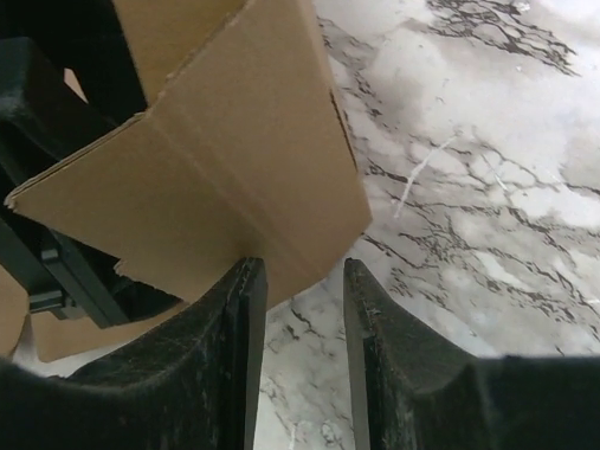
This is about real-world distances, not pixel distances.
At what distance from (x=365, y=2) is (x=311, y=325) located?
14.8cm

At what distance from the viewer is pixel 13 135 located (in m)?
0.106

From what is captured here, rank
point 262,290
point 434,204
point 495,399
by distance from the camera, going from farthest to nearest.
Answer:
point 434,204
point 262,290
point 495,399

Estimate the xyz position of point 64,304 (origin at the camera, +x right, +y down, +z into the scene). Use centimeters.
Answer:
(-7.4, 2.5, 16.4)

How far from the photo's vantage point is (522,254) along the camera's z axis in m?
0.180

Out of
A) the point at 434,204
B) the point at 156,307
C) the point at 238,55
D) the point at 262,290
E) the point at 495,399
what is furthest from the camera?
the point at 434,204

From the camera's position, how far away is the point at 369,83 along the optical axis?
0.221 meters

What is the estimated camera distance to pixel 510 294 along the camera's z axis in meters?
0.177

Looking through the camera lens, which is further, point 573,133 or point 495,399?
point 573,133

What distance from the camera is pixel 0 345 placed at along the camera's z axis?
0.770ft

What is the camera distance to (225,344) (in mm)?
95

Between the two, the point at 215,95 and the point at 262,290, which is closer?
the point at 215,95

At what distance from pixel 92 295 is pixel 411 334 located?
0.107 m

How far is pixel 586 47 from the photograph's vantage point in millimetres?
192

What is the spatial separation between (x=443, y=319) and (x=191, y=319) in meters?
0.112

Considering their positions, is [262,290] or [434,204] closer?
[262,290]

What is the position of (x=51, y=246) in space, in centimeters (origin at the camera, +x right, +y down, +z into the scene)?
(-6.7, 0.6, 14.1)

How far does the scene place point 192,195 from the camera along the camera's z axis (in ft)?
0.403

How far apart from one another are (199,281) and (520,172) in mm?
122

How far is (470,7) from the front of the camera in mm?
214

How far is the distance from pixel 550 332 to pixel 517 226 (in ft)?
0.125

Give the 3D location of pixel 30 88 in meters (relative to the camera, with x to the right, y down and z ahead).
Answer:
(-0.054, -0.027, 0.103)

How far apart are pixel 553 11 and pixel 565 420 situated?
0.216 metres
